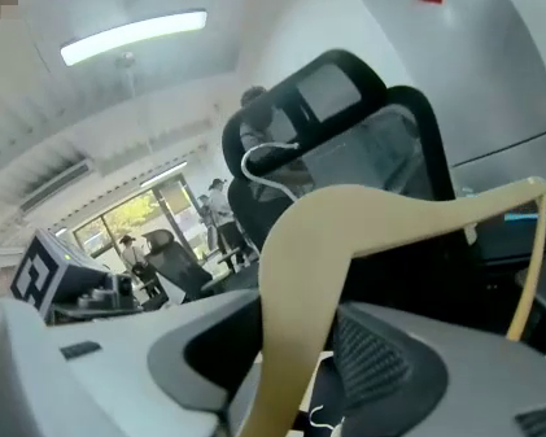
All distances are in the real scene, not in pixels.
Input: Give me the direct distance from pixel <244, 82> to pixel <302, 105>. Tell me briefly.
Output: Looks like 2.64 m.
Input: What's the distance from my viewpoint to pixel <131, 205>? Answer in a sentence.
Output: The depth is 4.32 m.
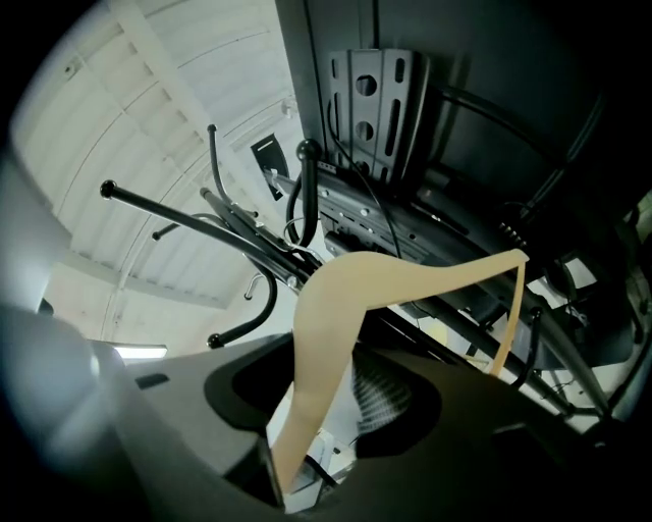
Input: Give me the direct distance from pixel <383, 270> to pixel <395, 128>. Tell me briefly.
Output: Looks like 0.20 m.
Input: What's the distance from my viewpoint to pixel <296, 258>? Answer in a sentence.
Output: The depth is 0.17 m.
